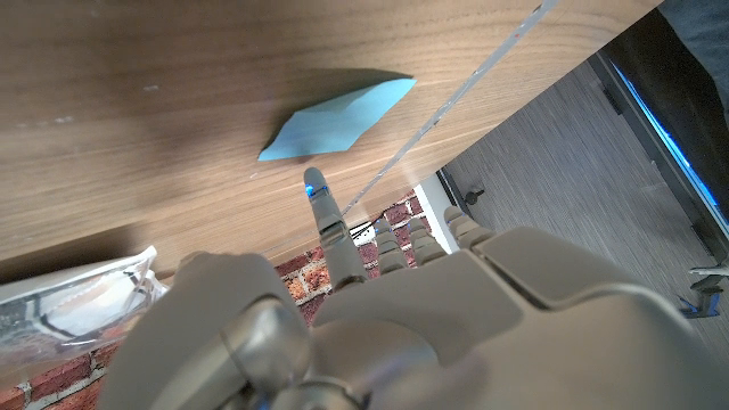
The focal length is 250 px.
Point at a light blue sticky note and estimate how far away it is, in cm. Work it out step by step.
Location: (325, 126)
Endpoints: (262, 151), (393, 105)
Size in pixels = √((393 − 262)² + (151 − 105)²) = 139 px
Actual size ≈ 8.7 cm
Depth = focal length × actual size ÷ size in pixels = 250 × 8.7 ÷ 139 = 15.6 cm
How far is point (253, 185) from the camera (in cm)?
18.4
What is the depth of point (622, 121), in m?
1.08
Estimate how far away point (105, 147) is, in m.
0.10
